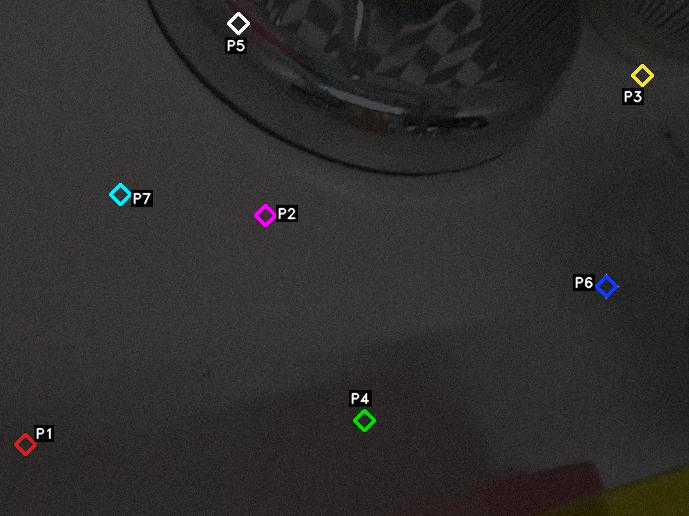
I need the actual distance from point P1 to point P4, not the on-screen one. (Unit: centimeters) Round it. 8
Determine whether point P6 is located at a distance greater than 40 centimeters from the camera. No
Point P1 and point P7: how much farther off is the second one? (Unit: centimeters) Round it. 5
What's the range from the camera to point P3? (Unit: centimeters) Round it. 31
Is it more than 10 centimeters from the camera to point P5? Yes
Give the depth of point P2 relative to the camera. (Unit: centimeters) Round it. 21
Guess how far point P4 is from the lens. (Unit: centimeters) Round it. 19
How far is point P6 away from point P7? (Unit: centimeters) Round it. 15
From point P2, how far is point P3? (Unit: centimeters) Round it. 17
